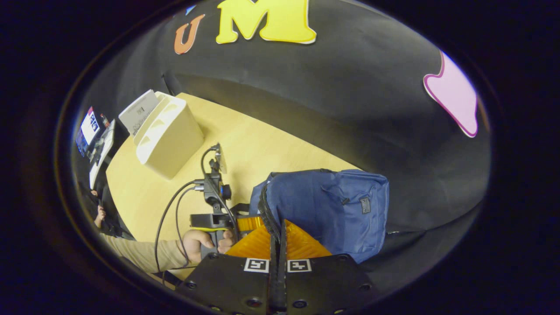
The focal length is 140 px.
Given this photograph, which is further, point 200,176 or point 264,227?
point 200,176

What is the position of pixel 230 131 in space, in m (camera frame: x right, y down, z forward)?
(-0.176, -0.169, 0.507)

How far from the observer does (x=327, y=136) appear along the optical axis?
39.7 centimetres

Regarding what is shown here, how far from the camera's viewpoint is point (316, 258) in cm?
7.2

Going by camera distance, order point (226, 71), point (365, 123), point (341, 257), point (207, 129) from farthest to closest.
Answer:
point (207, 129) > point (226, 71) > point (365, 123) > point (341, 257)

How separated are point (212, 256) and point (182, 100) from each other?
44.6 cm

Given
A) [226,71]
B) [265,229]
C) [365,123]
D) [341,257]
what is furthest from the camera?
[226,71]

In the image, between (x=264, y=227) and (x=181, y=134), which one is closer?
(x=264, y=227)

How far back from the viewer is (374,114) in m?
0.232

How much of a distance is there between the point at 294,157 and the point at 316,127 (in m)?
0.128

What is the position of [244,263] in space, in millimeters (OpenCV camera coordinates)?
(-20, 62, 67)

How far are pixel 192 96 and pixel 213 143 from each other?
1.560ft

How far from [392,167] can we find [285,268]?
40.9 centimetres

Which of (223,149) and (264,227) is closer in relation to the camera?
(264,227)

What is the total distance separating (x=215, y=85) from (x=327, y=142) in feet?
1.665

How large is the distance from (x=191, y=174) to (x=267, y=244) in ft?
1.431

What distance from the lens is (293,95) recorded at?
1.065ft

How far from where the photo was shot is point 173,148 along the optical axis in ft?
1.156

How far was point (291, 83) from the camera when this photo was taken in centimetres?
29.1

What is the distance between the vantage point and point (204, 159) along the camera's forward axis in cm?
45.6

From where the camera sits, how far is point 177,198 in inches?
15.14

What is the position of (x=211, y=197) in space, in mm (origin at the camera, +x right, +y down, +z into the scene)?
(-113, 51, 225)

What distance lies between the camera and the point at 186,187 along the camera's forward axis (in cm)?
40.4
